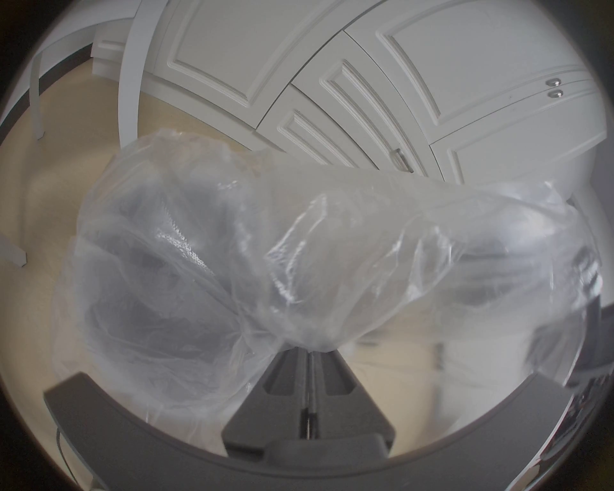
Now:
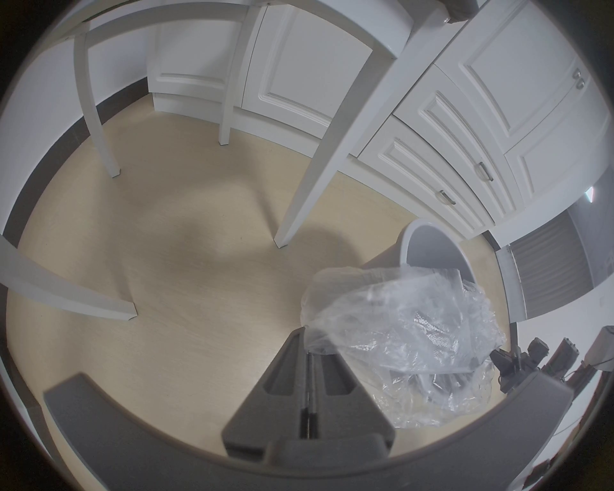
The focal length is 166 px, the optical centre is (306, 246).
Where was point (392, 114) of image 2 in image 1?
[291, 83]
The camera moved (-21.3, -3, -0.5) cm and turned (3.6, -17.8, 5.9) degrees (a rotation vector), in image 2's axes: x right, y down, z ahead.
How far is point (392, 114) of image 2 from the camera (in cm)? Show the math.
Match in image 1: (291, 83)
Lens distortion: too large to triangulate
Depth ≈ 34.6 cm
